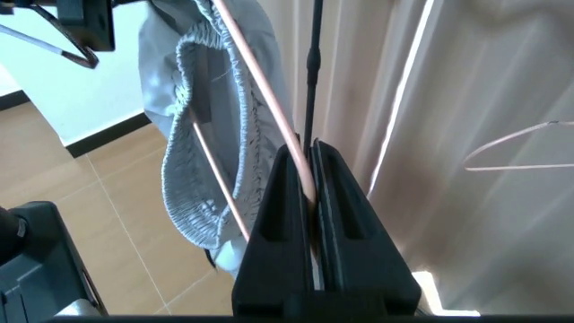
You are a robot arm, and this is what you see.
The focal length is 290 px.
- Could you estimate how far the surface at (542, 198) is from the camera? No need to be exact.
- 67 cm
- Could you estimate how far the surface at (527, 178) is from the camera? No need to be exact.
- 67 cm
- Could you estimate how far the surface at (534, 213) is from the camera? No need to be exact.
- 71 cm
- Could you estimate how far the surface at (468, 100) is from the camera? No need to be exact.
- 67 cm
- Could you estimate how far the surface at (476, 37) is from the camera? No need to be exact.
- 58 cm
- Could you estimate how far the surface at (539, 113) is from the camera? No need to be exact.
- 59 cm
